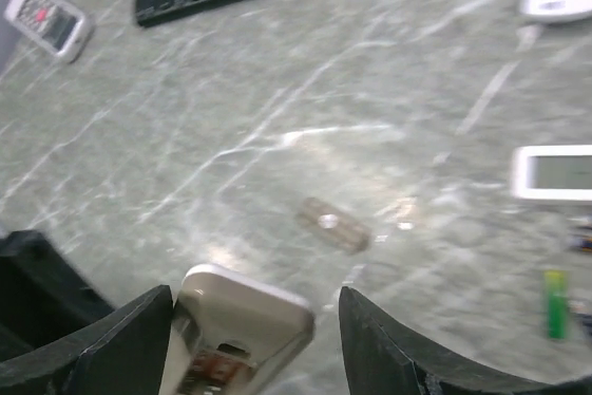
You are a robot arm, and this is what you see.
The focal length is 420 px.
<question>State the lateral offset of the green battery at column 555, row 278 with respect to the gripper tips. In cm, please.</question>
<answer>18.7 right</answer>
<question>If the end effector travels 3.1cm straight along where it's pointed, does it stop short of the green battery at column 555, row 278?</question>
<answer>yes</answer>
